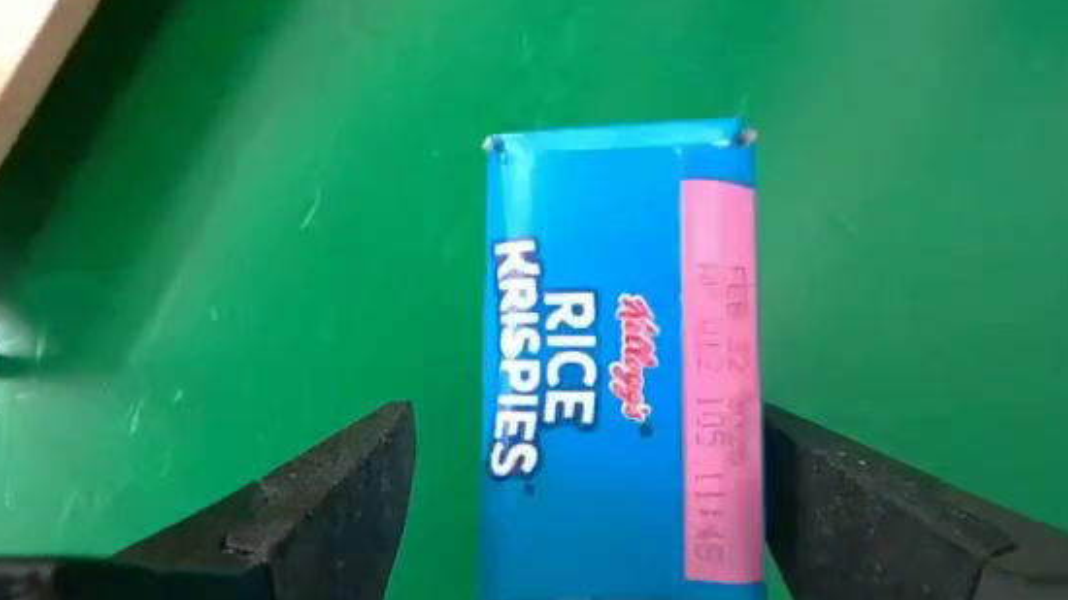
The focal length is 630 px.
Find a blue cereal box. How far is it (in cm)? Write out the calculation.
Location: (622, 406)
Opposite edges: (485, 377), (758, 370)
Size in pixels = √((758 − 485)² + (377 − 370)²) = 273 px
Actual size ≈ 3.8 cm
Depth = focal length × actual size / size in pixels = 630 × 3.8 / 273 = 8.8 cm
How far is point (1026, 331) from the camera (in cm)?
19.2
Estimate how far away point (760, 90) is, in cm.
21.0
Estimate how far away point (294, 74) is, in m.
0.235
